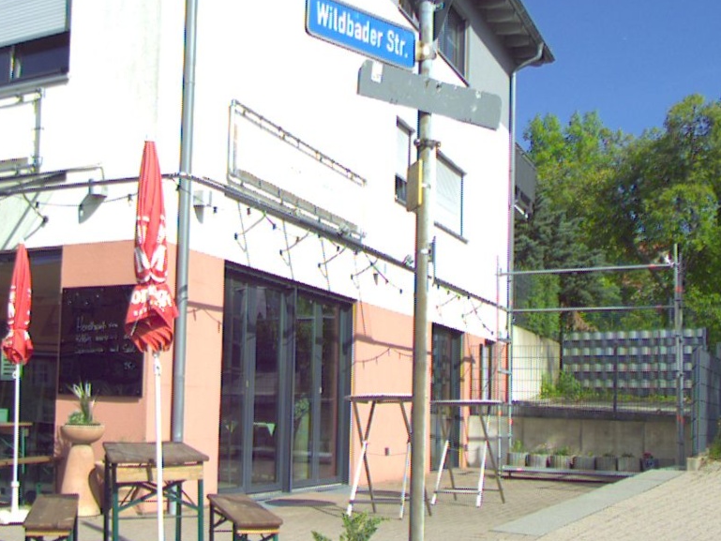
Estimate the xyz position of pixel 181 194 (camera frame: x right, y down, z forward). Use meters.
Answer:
(-1.73, -0.71, 8.84)

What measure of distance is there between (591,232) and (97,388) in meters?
22.9

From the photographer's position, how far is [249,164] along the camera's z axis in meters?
10.0

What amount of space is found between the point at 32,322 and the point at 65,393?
51.9 inches

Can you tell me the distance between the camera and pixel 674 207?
26.3m

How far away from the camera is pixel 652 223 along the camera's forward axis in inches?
1053

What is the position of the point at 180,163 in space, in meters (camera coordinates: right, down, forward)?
(-1.74, -1.00, 8.89)

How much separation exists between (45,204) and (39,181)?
0.25 metres

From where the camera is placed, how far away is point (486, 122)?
4484mm

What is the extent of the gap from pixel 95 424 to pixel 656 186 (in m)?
22.4

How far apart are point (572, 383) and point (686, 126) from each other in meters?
7.20

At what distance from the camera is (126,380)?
8335mm

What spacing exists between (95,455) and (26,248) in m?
2.05

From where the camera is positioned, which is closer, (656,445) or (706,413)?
(706,413)

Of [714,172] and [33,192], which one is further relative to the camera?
[714,172]

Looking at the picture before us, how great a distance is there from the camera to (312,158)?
452 inches

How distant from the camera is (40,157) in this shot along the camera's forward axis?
9023 millimetres

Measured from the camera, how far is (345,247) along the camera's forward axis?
12521mm

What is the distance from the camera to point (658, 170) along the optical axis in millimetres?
27317

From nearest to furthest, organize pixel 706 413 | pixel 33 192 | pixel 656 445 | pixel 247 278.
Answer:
pixel 33 192 → pixel 247 278 → pixel 706 413 → pixel 656 445

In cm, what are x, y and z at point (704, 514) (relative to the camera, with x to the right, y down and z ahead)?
(278, 195, 809)

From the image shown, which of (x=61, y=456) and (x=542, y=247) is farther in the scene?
(x=542, y=247)

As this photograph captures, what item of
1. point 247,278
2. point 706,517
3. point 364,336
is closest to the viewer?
point 706,517
